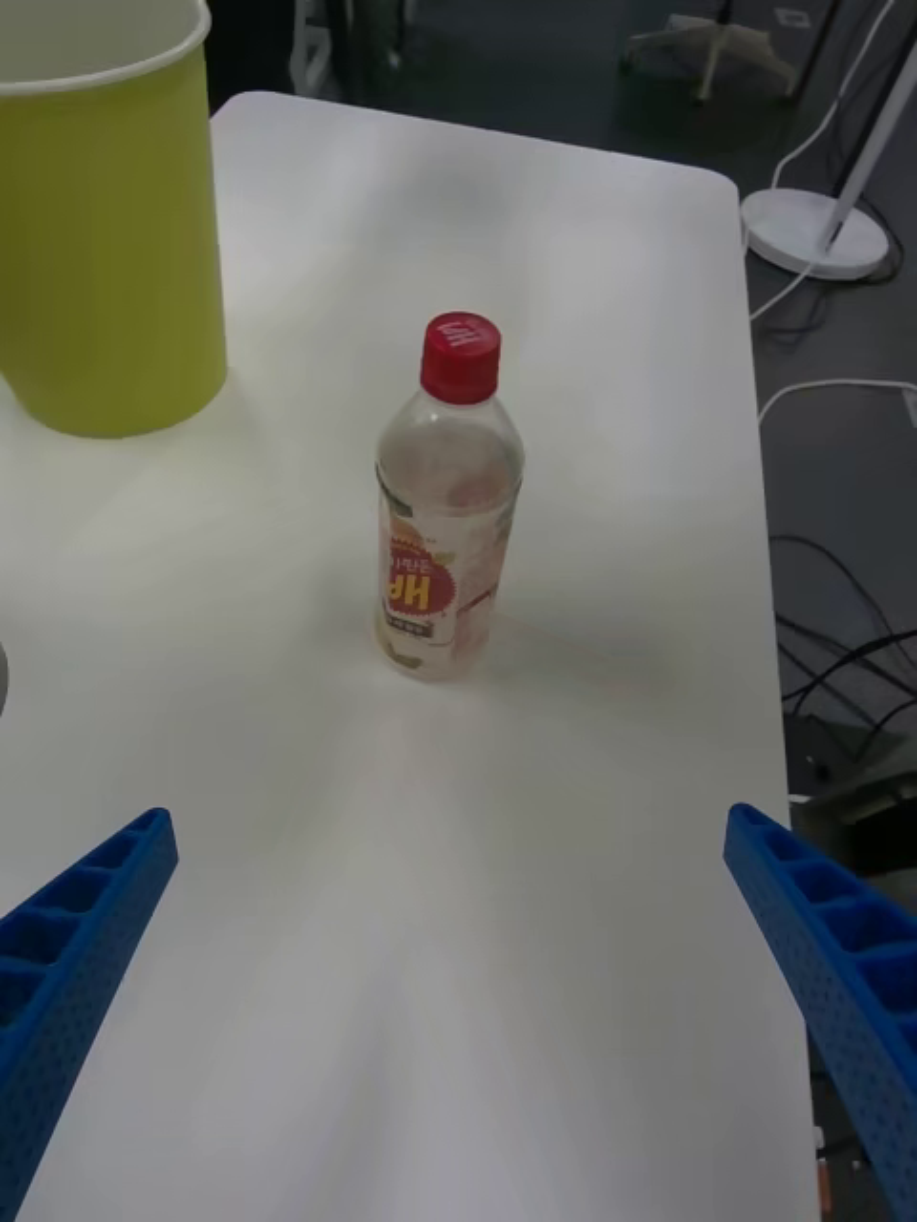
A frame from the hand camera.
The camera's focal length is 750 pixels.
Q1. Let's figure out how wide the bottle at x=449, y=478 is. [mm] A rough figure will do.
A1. roughly 61 mm

